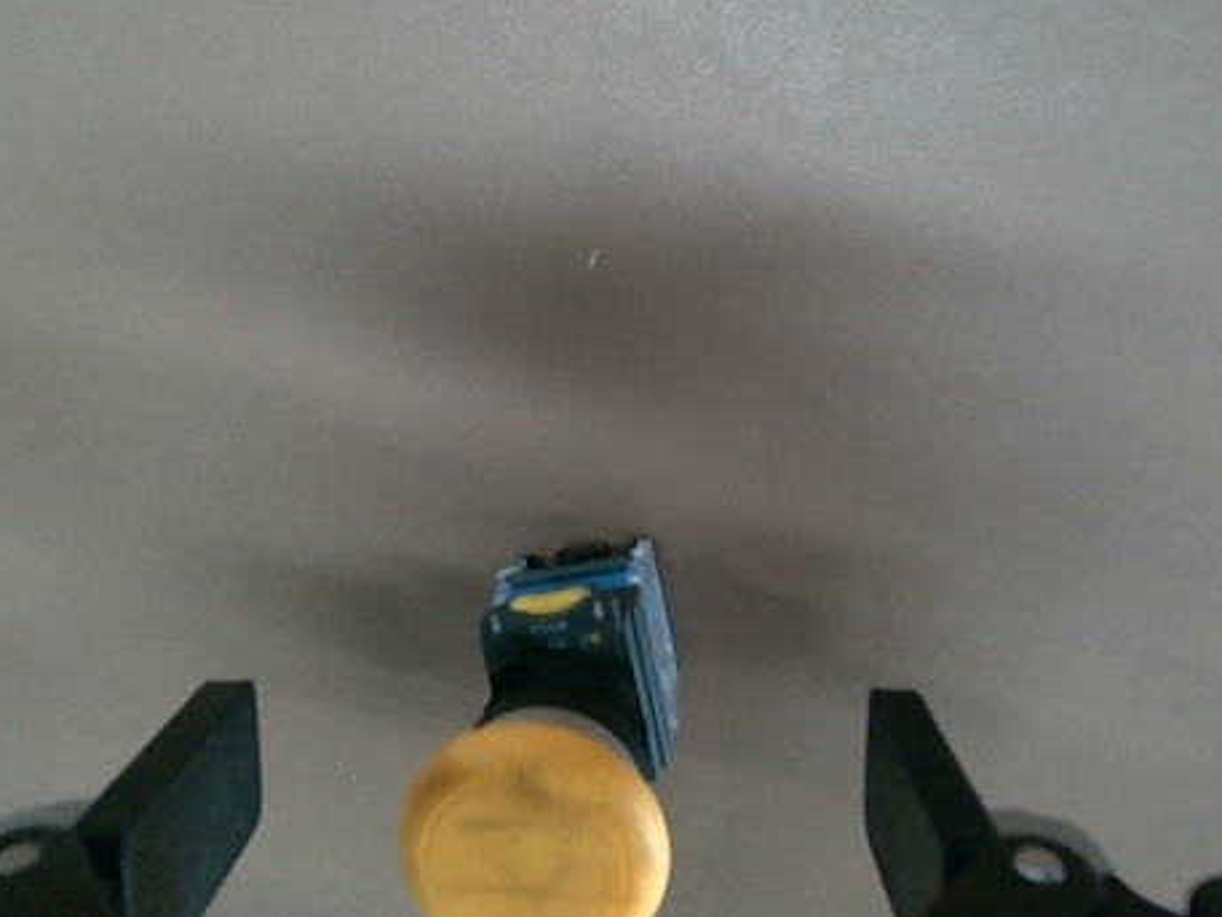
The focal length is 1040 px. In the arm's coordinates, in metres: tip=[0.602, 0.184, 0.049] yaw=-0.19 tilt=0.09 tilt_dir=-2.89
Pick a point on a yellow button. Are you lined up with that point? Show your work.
Yellow button: at (533, 851)
Spot straight below the gripper: (572, 714)
Offset right in the picture ≈ -0.002 m
Offset up in the picture ≈ -0.006 m
Picture right, in the arm's axes = (cos(yaw), sin(yaw)) = (cos(-0.19), sin(-0.19)) = (0.982, -0.189)
Picture up, in the arm's axes = (-sin(yaw), cos(yaw)) = (0.189, 0.982)
Move = offset right · picture right + offset up · picture up = -0.002 · (0.982, -0.189) + (-0.006) · (0.189, 0.982) = (-0.003, -0.006) m
Goal = tip + move = (0.602, 0.184) + (-0.003, -0.006) = (0.599, 0.178) m
Length of the move = √((-0.003)² + (-0.006)²) = 0.007 m
Lined up (within 0.02 m)? 0.007 < 0.02, so yes
